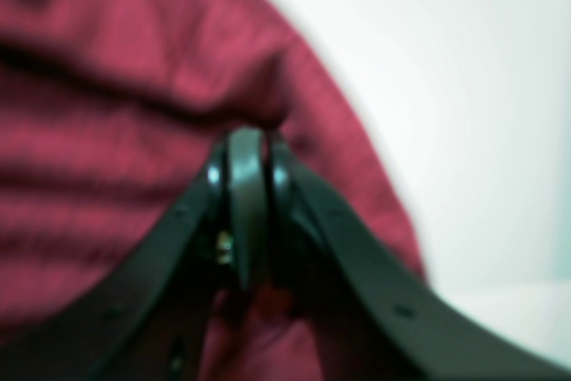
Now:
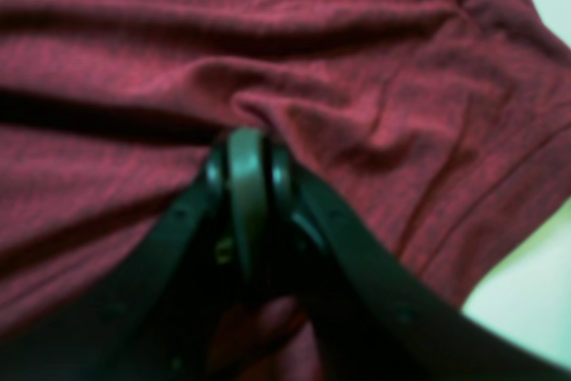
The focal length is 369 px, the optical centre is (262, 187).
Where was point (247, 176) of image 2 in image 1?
moved
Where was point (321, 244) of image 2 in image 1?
on the gripper
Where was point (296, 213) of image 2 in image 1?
on the gripper
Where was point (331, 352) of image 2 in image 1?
on the gripper
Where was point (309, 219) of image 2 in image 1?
on the gripper
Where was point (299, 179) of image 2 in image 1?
on the gripper
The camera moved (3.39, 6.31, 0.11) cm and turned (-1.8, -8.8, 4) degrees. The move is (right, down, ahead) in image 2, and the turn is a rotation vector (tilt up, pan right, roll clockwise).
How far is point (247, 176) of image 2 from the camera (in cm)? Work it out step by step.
In image 1: it moved, so can't triangulate
Depth by eye ≈ 9.0 cm
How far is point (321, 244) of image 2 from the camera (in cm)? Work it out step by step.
In image 1: it moves with the camera, so can't triangulate
Depth by eye ≈ 7.8 cm
